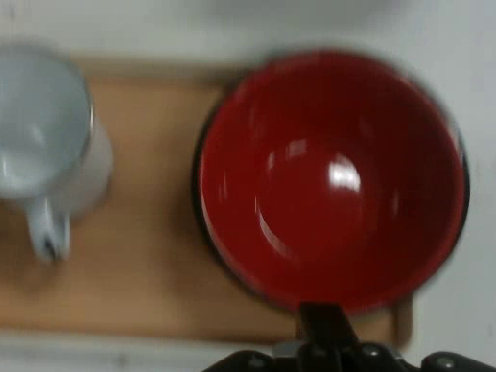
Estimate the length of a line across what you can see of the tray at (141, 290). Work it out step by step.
Physical span: about 20.0 cm
Edges: (113, 353), (132, 59)
Apparent span = sqrt((132 - 113)^2 + (353 - 59)^2) = 295 px
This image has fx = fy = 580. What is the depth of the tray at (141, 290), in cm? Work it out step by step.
Depth = focal length * physical span / apparent span = 580 * 20.0 / 295 = 39.3 cm
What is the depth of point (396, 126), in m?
0.363
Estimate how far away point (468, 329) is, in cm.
36.8
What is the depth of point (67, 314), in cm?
37.3
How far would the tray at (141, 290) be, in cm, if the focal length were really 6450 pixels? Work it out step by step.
Depth = focal length * physical span / apparent span = 6450 * 20.0 / 295 = 437.3 cm
